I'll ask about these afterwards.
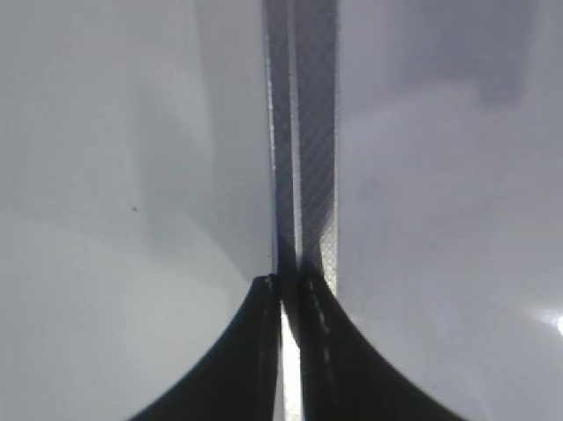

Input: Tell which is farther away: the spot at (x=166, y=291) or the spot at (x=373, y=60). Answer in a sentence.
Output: In this photo, of the spot at (x=166, y=291) and the spot at (x=373, y=60), the more distant one is the spot at (x=166, y=291).
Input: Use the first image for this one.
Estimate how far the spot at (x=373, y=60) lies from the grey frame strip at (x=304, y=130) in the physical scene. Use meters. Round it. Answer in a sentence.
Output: Between the grey frame strip at (x=304, y=130) and the spot at (x=373, y=60), the distance is 0.02 m.
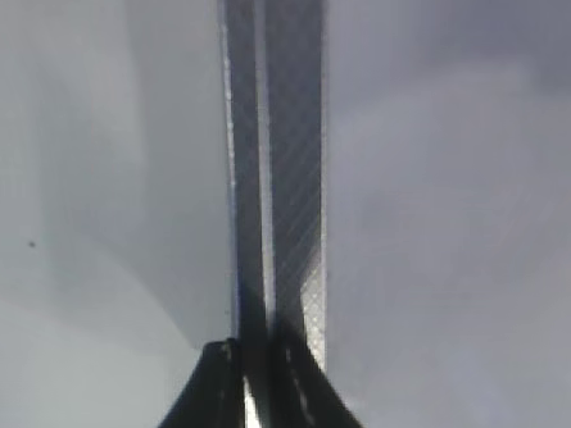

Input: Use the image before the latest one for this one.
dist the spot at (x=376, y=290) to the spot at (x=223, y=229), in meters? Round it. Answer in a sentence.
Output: A straight line from the spot at (x=376, y=290) to the spot at (x=223, y=229) would be 0.04 m long.
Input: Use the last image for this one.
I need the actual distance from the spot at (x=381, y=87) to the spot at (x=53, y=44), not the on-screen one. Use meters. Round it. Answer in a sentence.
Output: The distance from the spot at (x=381, y=87) to the spot at (x=53, y=44) is 0.05 m.
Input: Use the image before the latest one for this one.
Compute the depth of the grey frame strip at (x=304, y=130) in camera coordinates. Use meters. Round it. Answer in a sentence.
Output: The grey frame strip at (x=304, y=130) lies at roughly 0.10 m from the camera.
